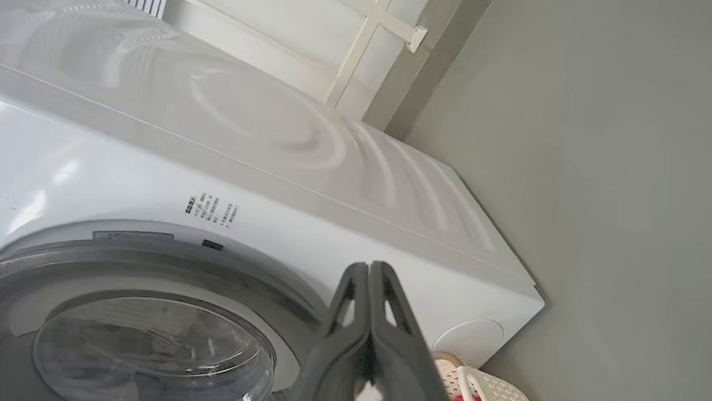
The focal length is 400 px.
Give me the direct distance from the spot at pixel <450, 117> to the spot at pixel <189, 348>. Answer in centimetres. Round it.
approx 94 cm
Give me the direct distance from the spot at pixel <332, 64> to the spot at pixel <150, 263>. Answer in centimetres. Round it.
approx 120 cm
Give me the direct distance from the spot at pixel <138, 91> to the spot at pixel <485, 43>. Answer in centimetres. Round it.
approx 98 cm
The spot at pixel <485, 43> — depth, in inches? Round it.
About 47 in from the camera.
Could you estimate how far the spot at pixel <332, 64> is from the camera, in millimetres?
About 1478 mm.
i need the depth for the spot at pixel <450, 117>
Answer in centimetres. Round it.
Depth: 120 cm.
